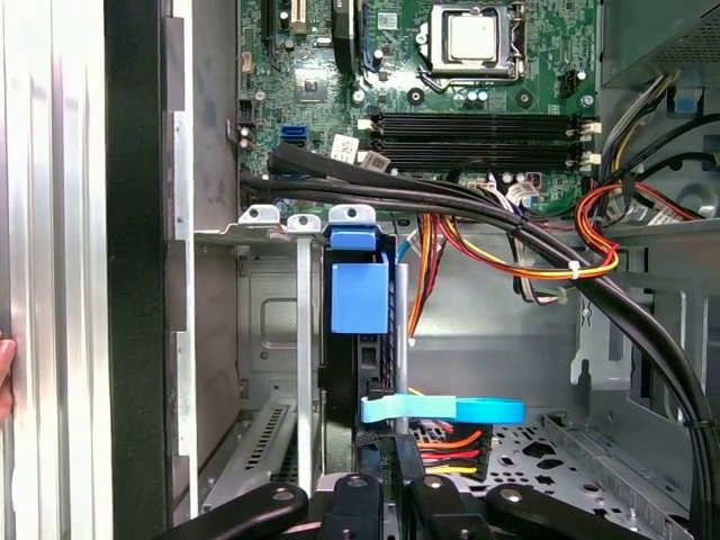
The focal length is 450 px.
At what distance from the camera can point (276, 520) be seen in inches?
3.88

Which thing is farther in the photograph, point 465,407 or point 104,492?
point 104,492

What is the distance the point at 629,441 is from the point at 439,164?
0.688ft

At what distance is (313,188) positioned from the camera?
0.785 feet

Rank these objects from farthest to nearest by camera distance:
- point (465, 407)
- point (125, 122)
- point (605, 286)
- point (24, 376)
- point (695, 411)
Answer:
point (24, 376) → point (605, 286) → point (695, 411) → point (465, 407) → point (125, 122)

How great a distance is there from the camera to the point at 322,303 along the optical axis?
0.169 meters

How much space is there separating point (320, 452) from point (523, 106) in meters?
0.259

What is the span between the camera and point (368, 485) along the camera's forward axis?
11.2cm

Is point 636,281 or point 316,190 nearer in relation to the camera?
point 316,190

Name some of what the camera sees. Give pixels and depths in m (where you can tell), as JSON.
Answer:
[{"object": "light-blue flat cable", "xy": [444, 411]}, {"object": "disk", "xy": [362, 372], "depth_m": 0.169}]

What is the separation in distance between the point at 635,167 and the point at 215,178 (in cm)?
27.4

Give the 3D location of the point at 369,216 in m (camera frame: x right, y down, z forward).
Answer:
(0.003, -0.021, 0.162)

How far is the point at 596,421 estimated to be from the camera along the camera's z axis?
12.05 inches

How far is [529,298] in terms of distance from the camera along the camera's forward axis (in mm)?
271

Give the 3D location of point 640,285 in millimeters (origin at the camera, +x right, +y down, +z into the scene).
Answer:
(163, 6, 257)

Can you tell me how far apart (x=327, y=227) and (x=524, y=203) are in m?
0.181

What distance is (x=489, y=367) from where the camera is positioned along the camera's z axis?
0.325 metres

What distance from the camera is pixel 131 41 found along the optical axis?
145 millimetres
